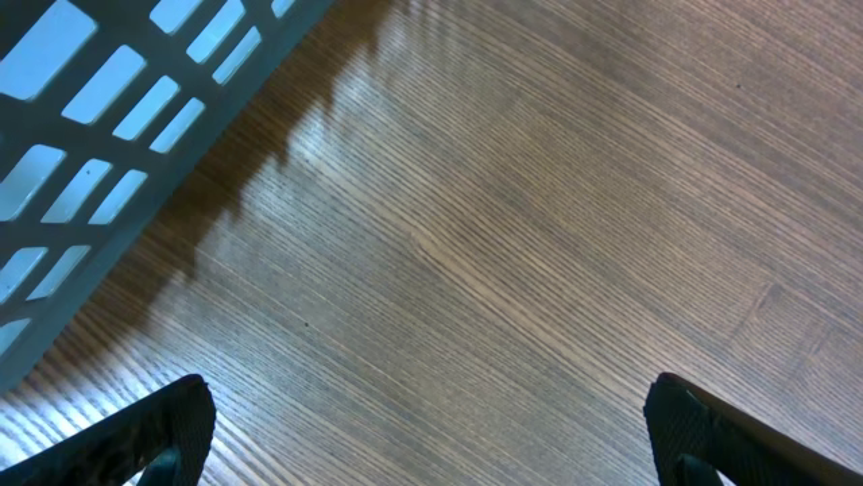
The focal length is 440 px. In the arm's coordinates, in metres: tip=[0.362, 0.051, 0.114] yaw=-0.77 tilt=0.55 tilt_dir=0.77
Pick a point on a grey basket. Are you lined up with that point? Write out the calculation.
Grey basket: at (132, 74)
Where the gripper would land: (428, 333)
Offset right in the picture ~ -0.097 m
Offset up in the picture ~ 0.091 m
Picture right, in the arm's axes = (cos(yaw), sin(yaw)) = (cos(-0.77), sin(-0.77)) = (0.718, -0.696)
Picture up, in the arm's axes = (-sin(yaw), cos(yaw)) = (0.696, 0.718)
Move = offset right * picture right + offset up * picture up = -0.097 * (0.718, -0.696) + 0.091 * (0.696, 0.718) = (-0.006, 0.133) m
New position = tip + move = (0.362, 0.051) + (-0.006, 0.133) = (0.356, 0.184) m
Distance to move = sqrt((-0.006)**2 + 0.133**2) = 0.133 m
Lined up (within 0.02 m)? 0.133 >= 0.02, so no
